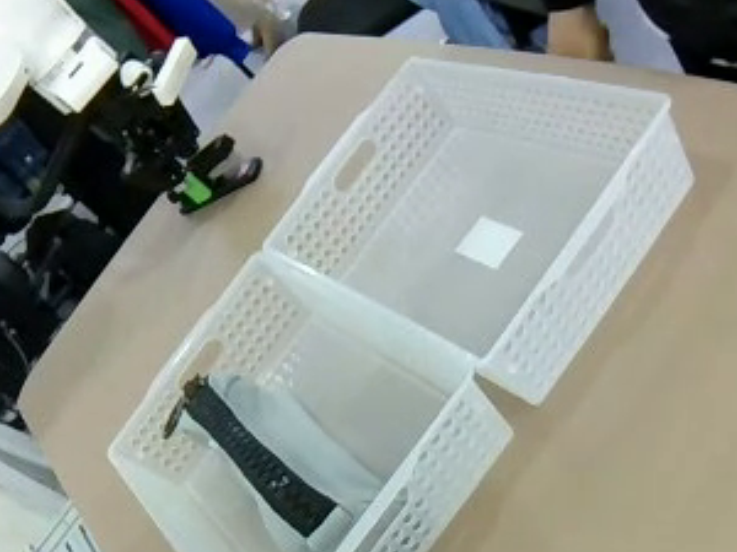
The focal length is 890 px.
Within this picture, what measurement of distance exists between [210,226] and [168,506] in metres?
0.406

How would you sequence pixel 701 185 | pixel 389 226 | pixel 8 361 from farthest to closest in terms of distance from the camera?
pixel 8 361
pixel 389 226
pixel 701 185

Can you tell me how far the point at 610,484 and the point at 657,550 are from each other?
0.177 feet

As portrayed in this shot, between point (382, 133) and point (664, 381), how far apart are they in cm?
34.9

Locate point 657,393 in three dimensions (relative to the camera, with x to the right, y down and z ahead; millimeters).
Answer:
(172, 67, 509)

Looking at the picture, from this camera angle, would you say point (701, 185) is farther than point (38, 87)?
No

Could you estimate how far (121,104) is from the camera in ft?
2.887

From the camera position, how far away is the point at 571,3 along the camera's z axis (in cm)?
86.8

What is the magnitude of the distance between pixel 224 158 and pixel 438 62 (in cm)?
35.3

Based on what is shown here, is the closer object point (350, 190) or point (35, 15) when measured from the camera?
point (350, 190)

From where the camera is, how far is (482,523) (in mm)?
533

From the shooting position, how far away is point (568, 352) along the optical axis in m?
0.560

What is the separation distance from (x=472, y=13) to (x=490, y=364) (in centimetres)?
179.4

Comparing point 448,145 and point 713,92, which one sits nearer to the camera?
point 713,92

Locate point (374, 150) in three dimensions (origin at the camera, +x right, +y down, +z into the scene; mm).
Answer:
(6, -111, 784)

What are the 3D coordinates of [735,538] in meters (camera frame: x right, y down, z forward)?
(0.194, 0.133, 0.426)

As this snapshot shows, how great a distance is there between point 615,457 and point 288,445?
0.251 m

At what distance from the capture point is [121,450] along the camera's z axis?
2.315 feet

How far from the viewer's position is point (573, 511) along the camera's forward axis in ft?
1.635

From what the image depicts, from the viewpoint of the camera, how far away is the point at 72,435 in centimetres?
91.5

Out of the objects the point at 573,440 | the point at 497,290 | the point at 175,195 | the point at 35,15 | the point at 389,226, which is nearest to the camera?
the point at 573,440

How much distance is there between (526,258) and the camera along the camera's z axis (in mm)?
646

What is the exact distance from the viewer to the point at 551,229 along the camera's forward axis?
64.7cm
